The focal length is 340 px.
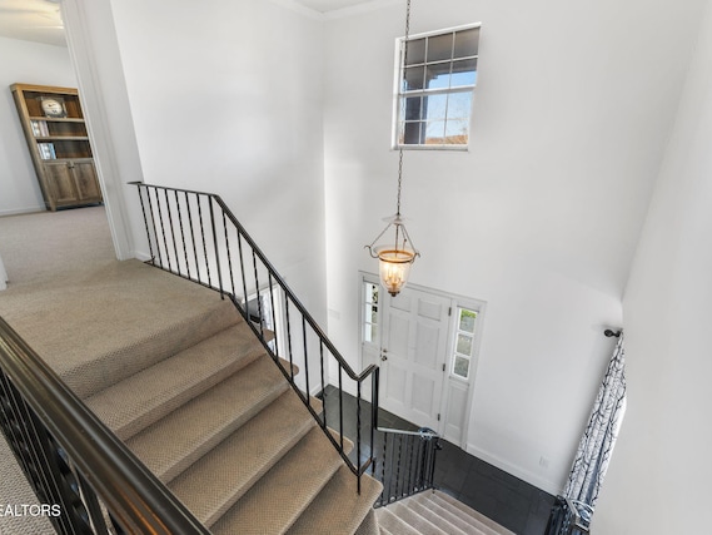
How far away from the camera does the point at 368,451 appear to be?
4.65 meters

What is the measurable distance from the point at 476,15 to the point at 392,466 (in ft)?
17.2

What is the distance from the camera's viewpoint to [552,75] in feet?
10.8

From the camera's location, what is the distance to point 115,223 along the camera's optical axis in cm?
334

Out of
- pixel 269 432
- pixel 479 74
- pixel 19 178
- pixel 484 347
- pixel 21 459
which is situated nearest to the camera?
pixel 21 459

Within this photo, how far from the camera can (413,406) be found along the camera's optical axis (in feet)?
17.0

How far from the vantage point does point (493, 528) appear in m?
3.69

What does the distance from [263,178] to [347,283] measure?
201 cm

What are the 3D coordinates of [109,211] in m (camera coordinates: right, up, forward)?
(-2.42, 0.55, 3.28)

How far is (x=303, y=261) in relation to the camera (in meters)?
4.91

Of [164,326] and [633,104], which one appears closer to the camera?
[164,326]

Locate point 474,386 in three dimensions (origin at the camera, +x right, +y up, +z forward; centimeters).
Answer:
(154, -155, 449)

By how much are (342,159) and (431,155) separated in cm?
129

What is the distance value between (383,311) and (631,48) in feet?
12.4

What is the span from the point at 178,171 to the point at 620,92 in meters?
4.06

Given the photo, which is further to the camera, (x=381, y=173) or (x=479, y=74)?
(x=381, y=173)

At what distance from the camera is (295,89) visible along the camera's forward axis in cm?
425

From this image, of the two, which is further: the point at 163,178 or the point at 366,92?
the point at 366,92

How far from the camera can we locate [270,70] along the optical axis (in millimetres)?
3905

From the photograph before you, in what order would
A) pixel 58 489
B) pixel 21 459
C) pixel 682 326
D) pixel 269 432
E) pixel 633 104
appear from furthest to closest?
pixel 633 104 → pixel 269 432 → pixel 682 326 → pixel 21 459 → pixel 58 489

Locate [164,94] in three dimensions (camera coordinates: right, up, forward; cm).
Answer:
(-172, 155, 301)

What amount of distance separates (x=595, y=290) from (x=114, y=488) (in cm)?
409

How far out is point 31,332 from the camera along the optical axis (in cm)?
217
